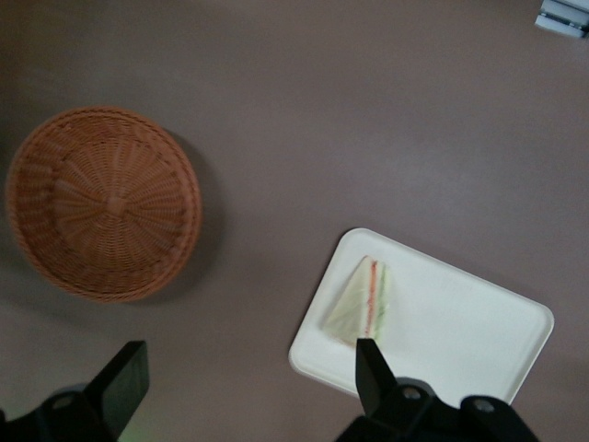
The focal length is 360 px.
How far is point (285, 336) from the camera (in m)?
0.60
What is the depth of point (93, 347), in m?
0.61
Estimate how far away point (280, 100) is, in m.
0.56
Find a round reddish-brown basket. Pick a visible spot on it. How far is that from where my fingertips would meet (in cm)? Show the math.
Where the fingertips would meet: at (270, 340), depth ~ 16.3 cm
Round reddish-brown basket: at (103, 193), depth ~ 56.7 cm
Forward = object depth - fingertip depth = 56.7 - 16.3 = 40.4 cm
Right of the fingertips ~ -29.6 cm
Down from the fingertips ~ -10.3 cm
Straight-line distance = sqrt(forward**2 + right**2 + down**2) = sqrt(40.4**2 + (-29.6)**2 + (-10.3)**2) = 51.1 cm
